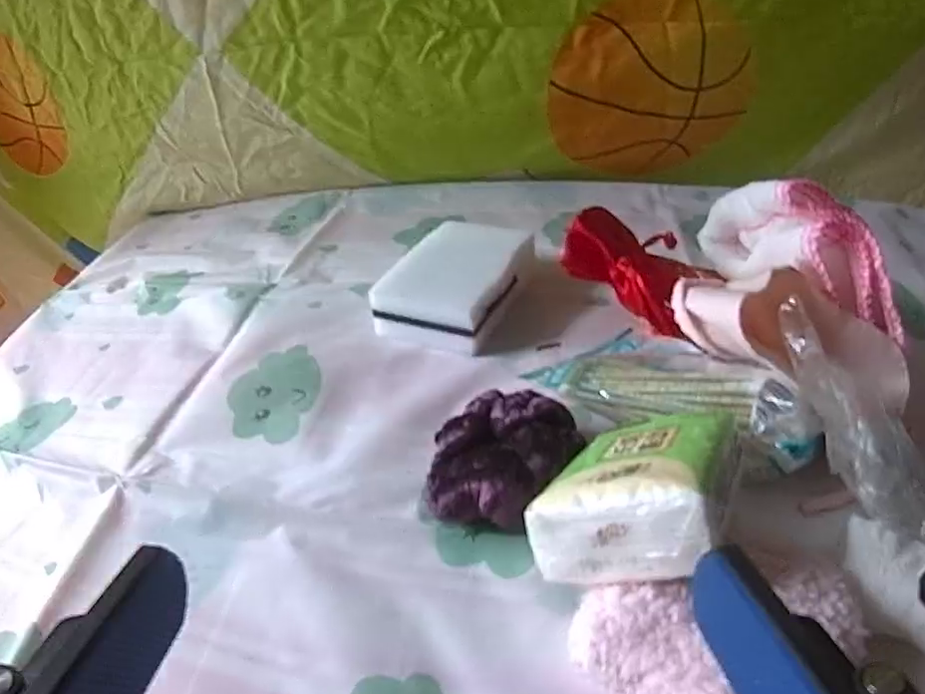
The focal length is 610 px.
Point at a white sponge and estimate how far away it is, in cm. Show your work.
Location: (452, 288)
Edges: (389, 271), (518, 297)
Size in pixels = √((518 − 389)² + (297 − 271)²) = 132 px
Physical size ≈ 6.7 cm
Depth = focal length × physical size / size in pixels = 610 × 6.7 / 132 = 31.0 cm
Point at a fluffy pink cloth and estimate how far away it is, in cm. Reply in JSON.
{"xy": [634, 635], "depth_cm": 13.8}
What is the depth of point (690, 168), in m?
0.414
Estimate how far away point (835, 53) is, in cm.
31.6
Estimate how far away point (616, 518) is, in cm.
14.5
